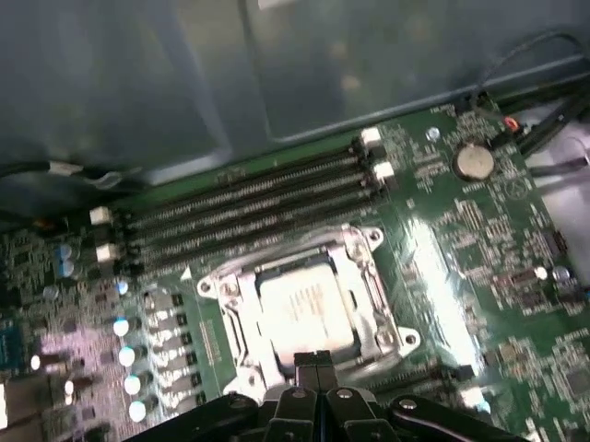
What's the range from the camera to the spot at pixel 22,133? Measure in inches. It's 5.4 inches away.
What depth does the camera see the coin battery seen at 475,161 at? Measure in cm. Close to 20.0 centimetres.
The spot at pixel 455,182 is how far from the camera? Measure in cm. 20.4 centimetres, roughly.
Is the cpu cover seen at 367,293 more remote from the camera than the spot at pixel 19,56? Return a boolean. true
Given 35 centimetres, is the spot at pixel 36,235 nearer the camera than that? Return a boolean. true
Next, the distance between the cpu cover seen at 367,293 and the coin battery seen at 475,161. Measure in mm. About 94 millimetres apart.
